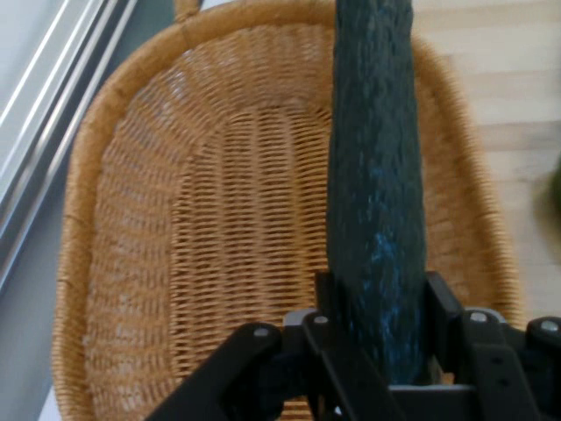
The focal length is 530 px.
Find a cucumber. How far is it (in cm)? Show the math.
Pixel: (377, 249)
Edge pixels: (328, 192), (422, 191)
Span in pixels = √((422 - 328)² + (192 - 191)²) = 94 px
True span ≈ 3.0 cm
Distance = focal length × true span / span in pixels = 530 × 3.0 / 94 = 16.9 cm
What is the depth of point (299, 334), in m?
0.14
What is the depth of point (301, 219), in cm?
39.5
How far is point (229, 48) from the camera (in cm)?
43.2
